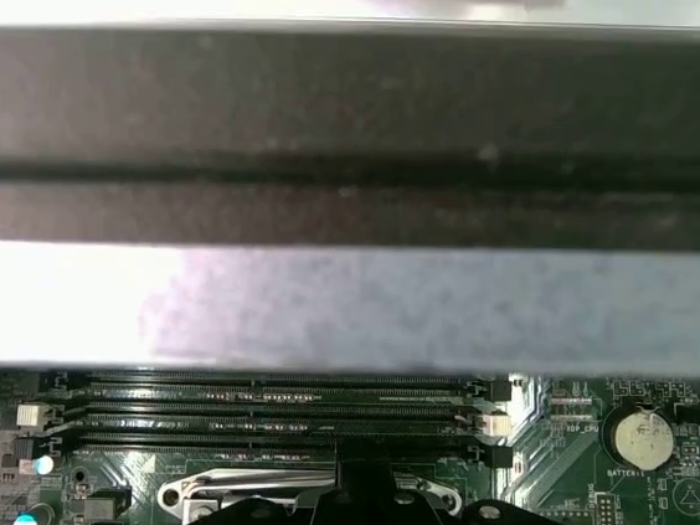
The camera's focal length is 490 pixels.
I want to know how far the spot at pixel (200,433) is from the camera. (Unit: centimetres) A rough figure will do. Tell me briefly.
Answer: In camera coordinates, the spot at pixel (200,433) has a depth of 17 cm.
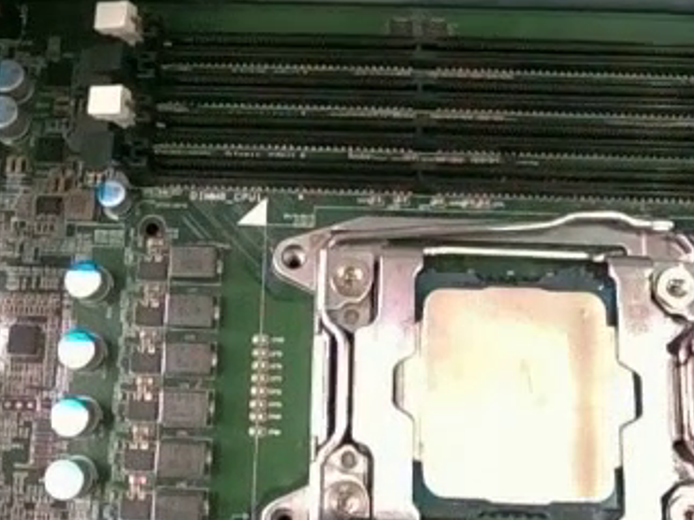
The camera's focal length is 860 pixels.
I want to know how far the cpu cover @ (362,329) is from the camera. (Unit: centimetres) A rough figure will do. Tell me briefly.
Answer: In camera coordinates, the cpu cover @ (362,329) has a depth of 18 cm.
